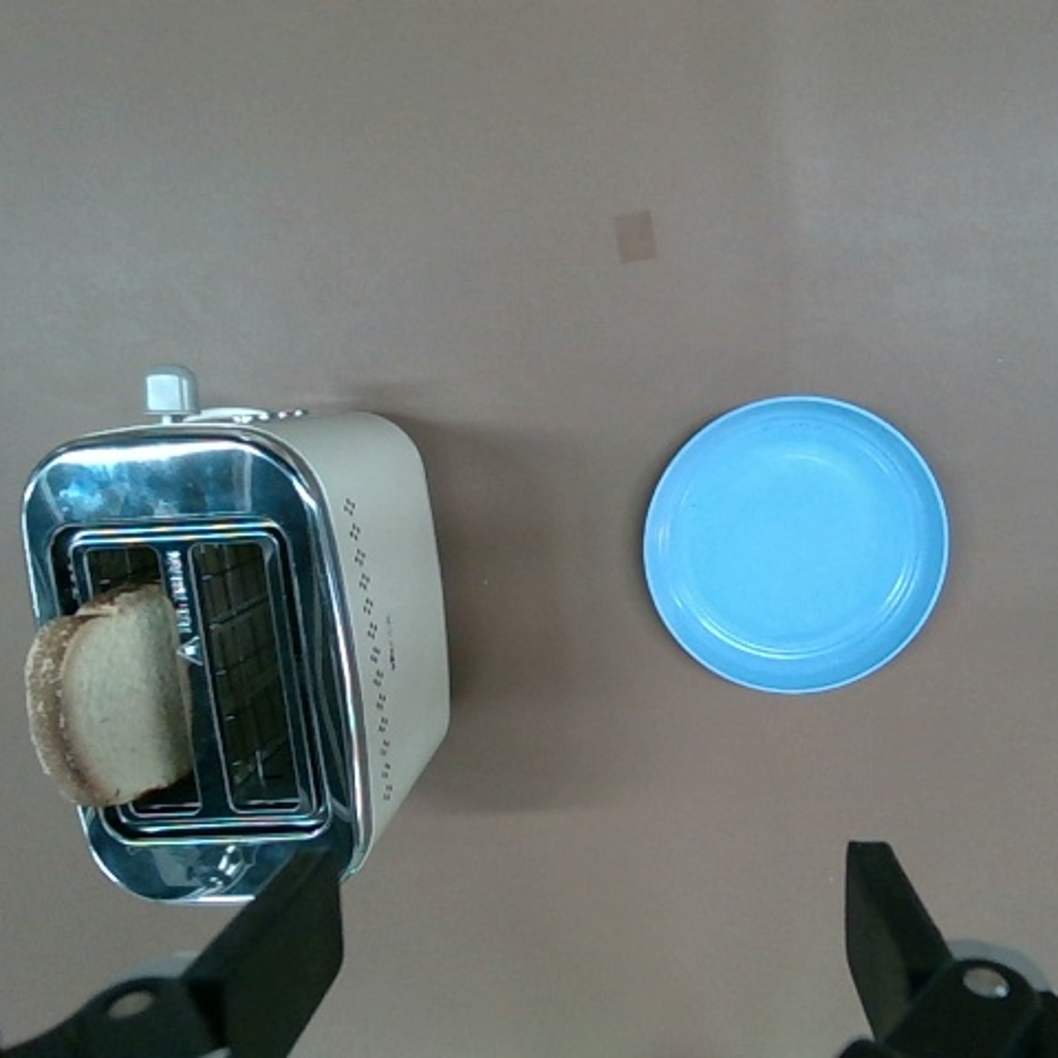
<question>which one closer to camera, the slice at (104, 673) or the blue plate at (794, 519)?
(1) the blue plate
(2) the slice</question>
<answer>2</answer>
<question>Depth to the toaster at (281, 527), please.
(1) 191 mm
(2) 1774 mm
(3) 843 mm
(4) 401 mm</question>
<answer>4</answer>
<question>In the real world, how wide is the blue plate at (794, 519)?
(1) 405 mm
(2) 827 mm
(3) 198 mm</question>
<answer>3</answer>
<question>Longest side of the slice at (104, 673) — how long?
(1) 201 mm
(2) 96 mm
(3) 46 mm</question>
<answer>2</answer>
